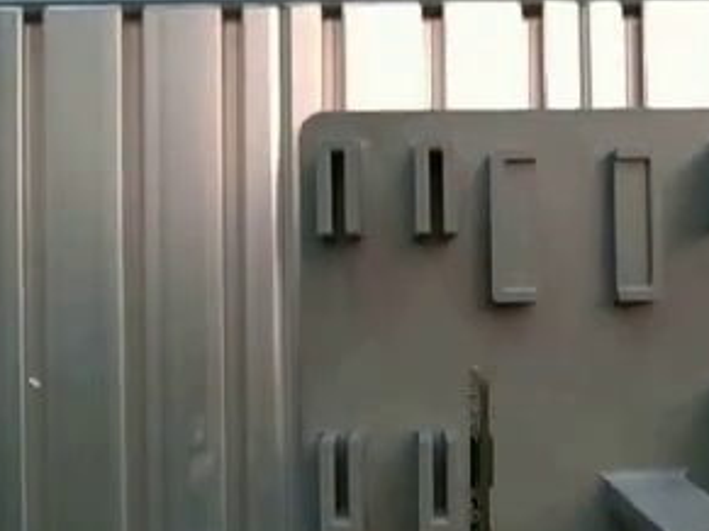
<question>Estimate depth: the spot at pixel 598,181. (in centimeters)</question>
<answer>Close to 36.8 cm.</answer>
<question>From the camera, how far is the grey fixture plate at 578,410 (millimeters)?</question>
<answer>Estimated at 365 mm.</answer>
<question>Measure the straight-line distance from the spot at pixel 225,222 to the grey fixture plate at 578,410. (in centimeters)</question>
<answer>I get 15.5 cm.</answer>
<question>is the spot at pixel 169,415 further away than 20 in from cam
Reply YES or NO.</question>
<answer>NO.</answer>
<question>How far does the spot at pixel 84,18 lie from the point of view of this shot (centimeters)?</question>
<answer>I'd say 38.9 cm.</answer>
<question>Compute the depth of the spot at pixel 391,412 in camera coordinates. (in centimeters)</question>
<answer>Maybe 37.0 cm.</answer>
